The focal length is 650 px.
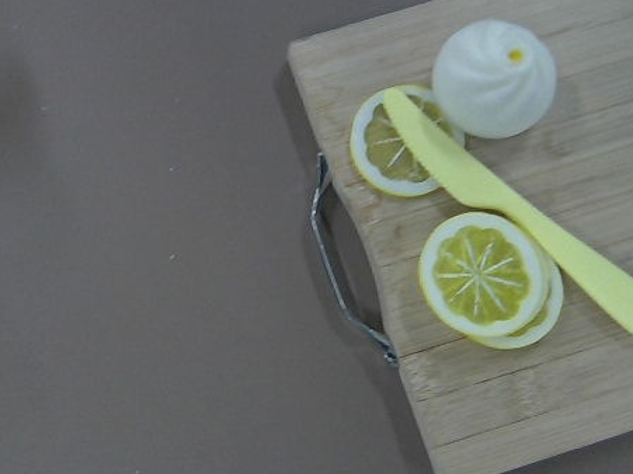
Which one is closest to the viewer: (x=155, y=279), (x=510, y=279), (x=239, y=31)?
(x=510, y=279)

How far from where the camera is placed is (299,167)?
346 millimetres

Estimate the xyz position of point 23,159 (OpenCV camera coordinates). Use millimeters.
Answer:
(-156, -42, 338)

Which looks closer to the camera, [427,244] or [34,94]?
[427,244]

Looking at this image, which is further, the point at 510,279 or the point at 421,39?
the point at 421,39

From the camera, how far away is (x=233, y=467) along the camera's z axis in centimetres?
31.6

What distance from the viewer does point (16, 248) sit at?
32.9 centimetres

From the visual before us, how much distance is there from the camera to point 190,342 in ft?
1.069

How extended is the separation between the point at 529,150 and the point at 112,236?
0.719 feet

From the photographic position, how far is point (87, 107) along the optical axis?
0.345 meters

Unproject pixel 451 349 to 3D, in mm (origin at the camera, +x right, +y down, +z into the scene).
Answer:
(64, 54, 317)

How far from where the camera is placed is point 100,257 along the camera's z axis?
33.1 cm

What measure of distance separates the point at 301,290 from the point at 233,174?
2.80 inches

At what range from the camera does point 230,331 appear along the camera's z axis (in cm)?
32.8

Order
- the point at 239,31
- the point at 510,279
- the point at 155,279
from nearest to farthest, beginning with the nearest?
the point at 510,279
the point at 155,279
the point at 239,31

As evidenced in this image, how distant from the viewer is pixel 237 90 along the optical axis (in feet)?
1.155

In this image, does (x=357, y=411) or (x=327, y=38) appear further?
(x=327, y=38)

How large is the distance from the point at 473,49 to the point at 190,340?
19.7cm

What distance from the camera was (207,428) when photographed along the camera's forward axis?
319 mm

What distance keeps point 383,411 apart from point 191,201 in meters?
0.145

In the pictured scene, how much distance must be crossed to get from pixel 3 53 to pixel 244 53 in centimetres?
13.3

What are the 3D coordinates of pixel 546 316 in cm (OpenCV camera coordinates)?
(10.8, 3.7, 31.5)

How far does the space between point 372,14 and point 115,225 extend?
18.2 cm
